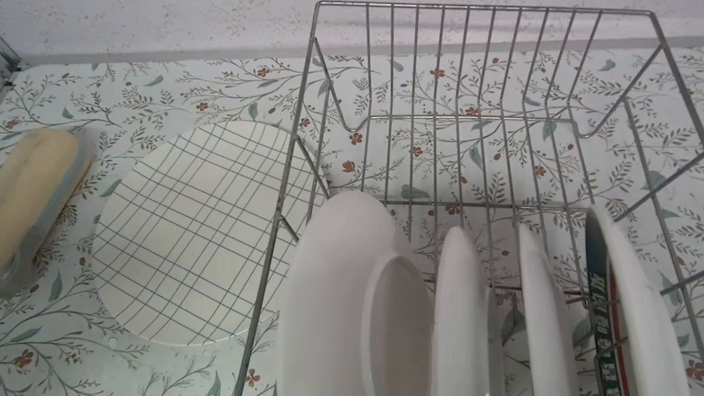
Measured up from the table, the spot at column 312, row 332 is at 0.17 m.
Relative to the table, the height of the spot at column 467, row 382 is 0.16 m.
